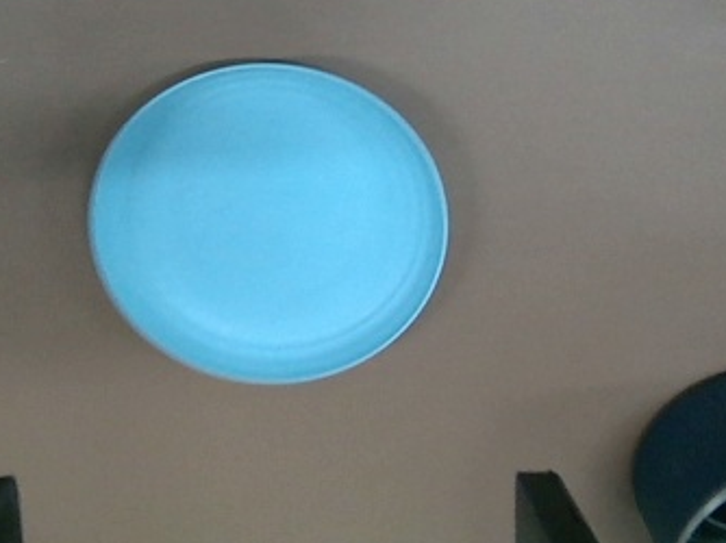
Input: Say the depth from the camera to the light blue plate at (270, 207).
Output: 48.7 centimetres
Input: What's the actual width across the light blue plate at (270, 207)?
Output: 20.4 centimetres
